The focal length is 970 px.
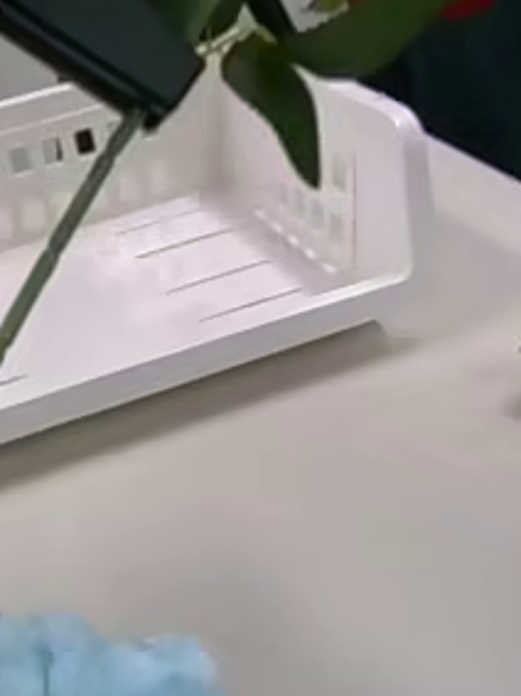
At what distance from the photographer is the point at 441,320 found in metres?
0.59

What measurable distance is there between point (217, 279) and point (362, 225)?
10.6cm

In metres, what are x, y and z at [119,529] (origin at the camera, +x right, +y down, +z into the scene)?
(-0.067, 0.087, 0.453)

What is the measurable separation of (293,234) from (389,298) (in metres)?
0.14

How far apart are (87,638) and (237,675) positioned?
0.373 feet

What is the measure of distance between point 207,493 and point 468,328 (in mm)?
197

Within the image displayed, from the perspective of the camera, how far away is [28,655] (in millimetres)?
270

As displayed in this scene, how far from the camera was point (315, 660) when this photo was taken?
0.38m

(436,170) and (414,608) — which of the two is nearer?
(414,608)

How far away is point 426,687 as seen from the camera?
0.36m

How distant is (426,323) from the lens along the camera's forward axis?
0.59m

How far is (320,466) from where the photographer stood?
0.48 meters

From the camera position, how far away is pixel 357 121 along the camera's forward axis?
57.9cm

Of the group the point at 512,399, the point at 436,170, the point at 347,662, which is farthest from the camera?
the point at 436,170

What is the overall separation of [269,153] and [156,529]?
0.33 m

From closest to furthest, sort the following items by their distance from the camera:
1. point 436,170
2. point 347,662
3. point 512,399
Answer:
point 347,662 → point 512,399 → point 436,170

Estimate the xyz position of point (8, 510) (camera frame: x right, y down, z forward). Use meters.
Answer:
(-0.127, 0.082, 0.472)

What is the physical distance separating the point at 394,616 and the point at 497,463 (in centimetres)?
11.1

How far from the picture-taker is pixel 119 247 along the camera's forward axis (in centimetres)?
70.1

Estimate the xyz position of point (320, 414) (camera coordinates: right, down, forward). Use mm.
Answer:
(31, 36, 518)

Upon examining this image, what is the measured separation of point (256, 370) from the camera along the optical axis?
0.56 metres

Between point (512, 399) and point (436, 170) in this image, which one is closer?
point (512, 399)
